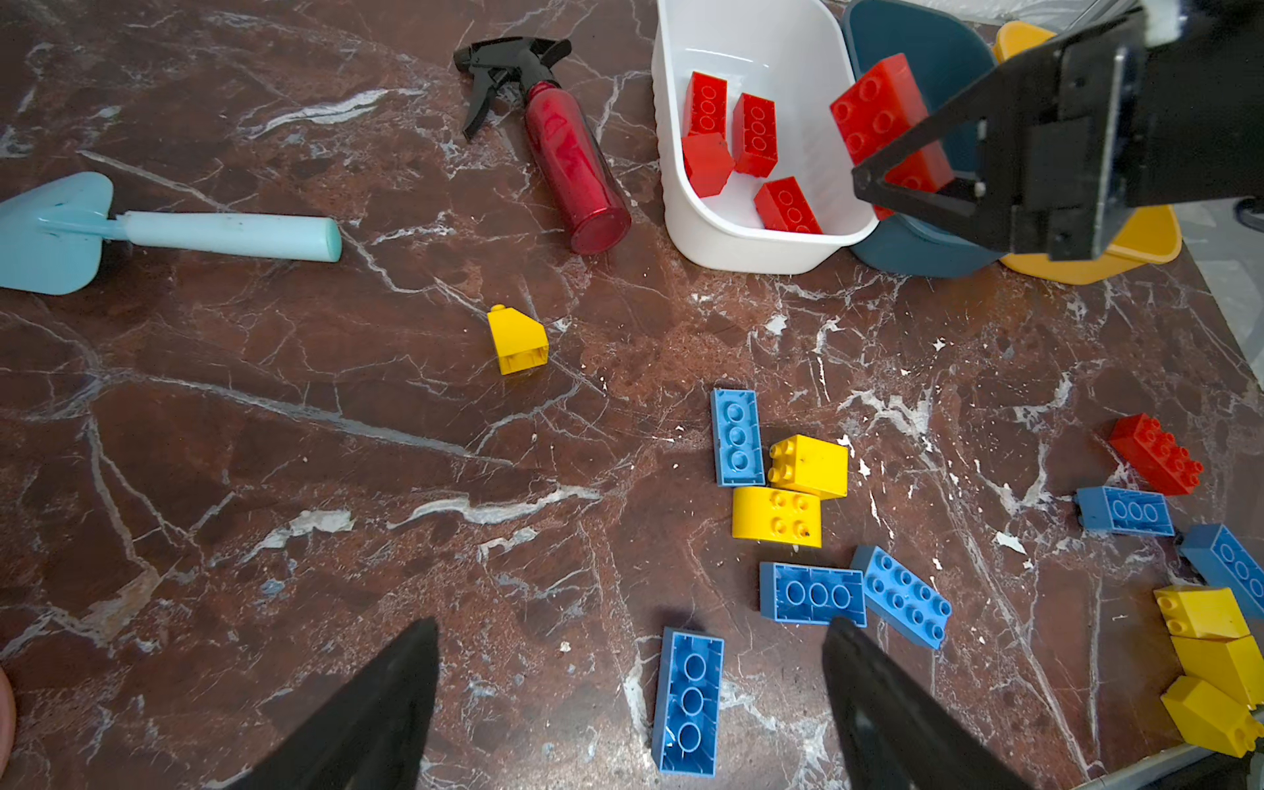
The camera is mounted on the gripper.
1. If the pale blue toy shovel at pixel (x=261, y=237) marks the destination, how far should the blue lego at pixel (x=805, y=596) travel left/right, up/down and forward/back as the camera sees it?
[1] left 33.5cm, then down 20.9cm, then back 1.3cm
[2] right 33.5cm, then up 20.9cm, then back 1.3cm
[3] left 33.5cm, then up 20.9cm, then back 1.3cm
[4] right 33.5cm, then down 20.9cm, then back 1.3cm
3
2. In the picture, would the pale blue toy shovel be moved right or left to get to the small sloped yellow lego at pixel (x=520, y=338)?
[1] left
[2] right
2
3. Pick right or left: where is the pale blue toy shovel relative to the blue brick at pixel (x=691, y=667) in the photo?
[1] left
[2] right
1
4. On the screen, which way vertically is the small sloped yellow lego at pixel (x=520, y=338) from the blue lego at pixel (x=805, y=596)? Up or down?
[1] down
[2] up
2
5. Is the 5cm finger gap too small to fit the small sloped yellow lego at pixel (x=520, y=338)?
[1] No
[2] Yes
1
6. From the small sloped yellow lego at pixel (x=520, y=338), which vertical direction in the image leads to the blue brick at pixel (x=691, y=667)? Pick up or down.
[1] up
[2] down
2
